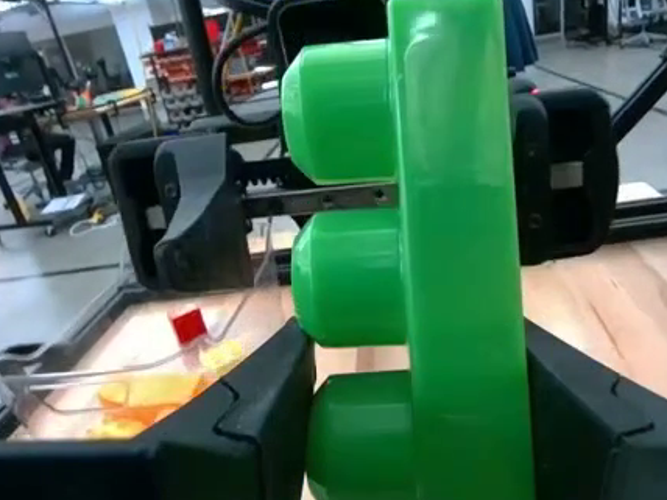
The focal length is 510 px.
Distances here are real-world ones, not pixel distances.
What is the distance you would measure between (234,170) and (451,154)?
0.124 m

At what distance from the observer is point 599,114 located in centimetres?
16.9

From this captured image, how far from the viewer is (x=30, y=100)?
11.434 feet

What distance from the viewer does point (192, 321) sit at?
1.804 feet

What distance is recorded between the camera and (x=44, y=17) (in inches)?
171.04

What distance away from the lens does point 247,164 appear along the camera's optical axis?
202 mm

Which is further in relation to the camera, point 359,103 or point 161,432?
point 359,103

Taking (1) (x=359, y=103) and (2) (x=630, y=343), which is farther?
(2) (x=630, y=343)

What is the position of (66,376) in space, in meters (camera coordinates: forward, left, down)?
(0.364, 0.188, 0.089)

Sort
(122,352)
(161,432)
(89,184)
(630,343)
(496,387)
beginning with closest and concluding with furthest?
(161,432), (496,387), (630,343), (122,352), (89,184)

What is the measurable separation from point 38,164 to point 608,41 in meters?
4.917

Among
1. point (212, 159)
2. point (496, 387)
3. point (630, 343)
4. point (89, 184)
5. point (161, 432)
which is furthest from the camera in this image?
point (89, 184)

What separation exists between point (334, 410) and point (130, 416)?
1.131ft

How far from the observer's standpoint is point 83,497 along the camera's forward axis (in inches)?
1.44

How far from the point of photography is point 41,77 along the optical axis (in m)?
3.513

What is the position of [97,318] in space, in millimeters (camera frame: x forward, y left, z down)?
(606, 277, 81)

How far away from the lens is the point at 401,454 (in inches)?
3.41

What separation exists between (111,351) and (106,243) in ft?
10.461

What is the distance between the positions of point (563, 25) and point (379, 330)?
5190mm

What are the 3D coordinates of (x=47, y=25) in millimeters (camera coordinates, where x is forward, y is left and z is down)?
(4360, 2424, -1908)

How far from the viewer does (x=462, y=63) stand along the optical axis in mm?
81

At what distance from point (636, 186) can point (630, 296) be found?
0.292 m
